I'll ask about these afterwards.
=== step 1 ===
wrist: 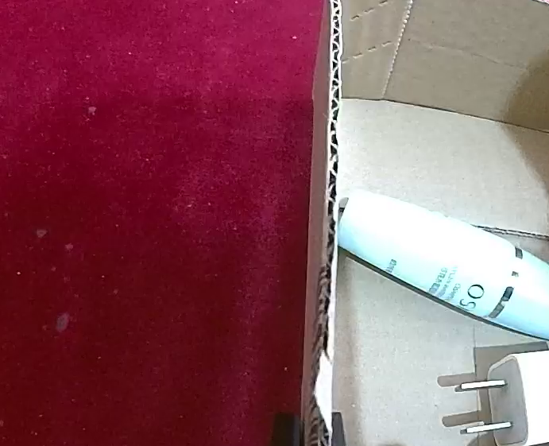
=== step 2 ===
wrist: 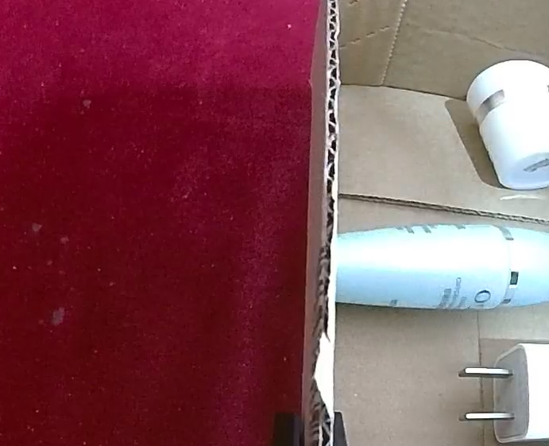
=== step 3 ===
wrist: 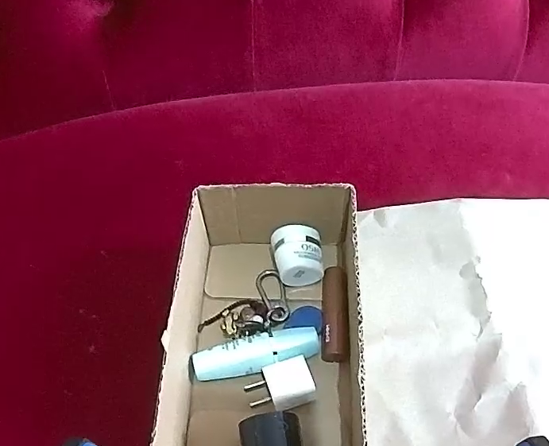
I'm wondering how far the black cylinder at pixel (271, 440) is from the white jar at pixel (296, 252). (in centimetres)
13.3 cm

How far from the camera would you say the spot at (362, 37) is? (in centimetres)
53.4 cm

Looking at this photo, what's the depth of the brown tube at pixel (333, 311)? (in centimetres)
32.5 cm

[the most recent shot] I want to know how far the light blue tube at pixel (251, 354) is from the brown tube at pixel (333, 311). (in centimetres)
6.5 cm

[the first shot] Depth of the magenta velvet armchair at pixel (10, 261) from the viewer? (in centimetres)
15.7 cm

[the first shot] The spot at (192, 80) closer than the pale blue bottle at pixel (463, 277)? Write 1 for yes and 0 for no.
0

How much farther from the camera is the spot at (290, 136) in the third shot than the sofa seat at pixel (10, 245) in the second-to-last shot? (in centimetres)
32.6 cm

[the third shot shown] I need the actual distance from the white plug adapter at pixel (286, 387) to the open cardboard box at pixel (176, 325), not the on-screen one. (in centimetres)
7.7 cm

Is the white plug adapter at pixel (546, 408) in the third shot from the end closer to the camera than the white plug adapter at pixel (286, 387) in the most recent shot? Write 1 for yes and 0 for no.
1

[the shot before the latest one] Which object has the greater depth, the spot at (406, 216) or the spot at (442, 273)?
the spot at (406, 216)

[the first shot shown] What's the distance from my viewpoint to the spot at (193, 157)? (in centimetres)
17.6 cm

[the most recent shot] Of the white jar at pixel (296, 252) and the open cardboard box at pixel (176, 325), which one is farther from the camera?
the white jar

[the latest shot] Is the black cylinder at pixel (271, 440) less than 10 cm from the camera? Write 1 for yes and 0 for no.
0

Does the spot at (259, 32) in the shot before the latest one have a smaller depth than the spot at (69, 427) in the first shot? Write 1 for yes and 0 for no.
0

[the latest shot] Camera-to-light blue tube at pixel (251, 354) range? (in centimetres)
30.0 cm

